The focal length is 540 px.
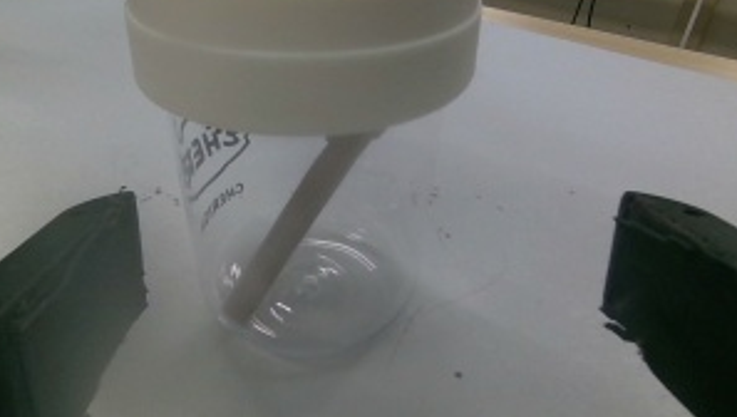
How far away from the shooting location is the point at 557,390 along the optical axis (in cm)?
16.5

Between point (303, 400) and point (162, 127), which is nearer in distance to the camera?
point (303, 400)

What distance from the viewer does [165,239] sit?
20.6 centimetres

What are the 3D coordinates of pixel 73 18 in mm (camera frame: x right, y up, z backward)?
(-235, 151, -403)

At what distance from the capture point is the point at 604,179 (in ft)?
0.843

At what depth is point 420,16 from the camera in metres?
0.099

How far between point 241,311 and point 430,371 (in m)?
0.061

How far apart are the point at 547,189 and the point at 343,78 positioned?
0.172 metres

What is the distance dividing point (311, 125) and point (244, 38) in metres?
0.020

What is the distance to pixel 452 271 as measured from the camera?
202 millimetres

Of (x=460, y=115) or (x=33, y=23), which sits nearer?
(x=460, y=115)

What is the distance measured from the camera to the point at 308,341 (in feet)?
0.568

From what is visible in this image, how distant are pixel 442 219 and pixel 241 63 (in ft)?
0.474

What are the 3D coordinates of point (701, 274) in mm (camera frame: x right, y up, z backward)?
(45, -9, -78)

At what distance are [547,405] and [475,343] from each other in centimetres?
2.7

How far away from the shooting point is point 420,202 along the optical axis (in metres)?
0.234

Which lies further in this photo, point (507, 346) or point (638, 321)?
point (507, 346)

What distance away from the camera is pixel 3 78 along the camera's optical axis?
1.019 ft

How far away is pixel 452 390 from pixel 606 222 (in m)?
0.111

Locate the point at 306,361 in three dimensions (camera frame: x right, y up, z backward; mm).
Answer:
(-19, -47, -167)

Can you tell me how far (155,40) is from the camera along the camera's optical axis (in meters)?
0.102

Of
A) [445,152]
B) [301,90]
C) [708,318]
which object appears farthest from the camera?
[445,152]

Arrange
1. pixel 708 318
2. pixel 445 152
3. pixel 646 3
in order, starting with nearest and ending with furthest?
pixel 708 318 → pixel 445 152 → pixel 646 3
